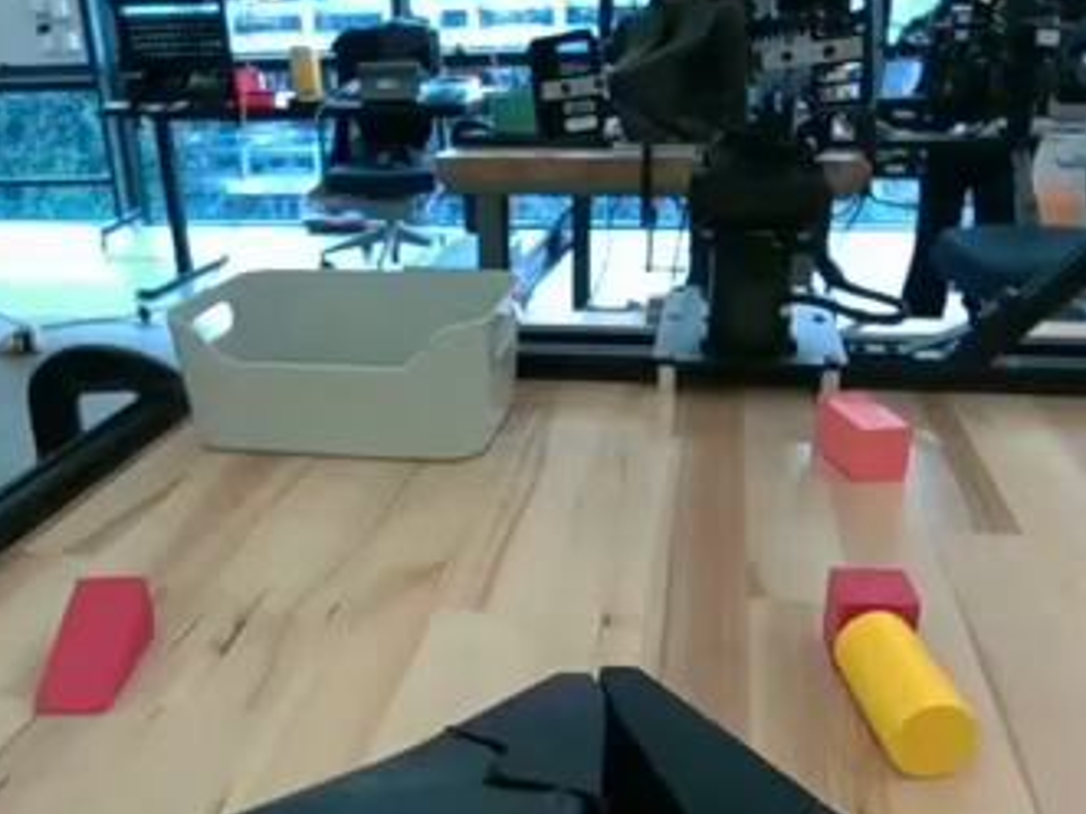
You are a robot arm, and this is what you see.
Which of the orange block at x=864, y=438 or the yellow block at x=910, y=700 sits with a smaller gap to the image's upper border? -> the orange block
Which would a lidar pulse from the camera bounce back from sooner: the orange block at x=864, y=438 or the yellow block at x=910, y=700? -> the yellow block
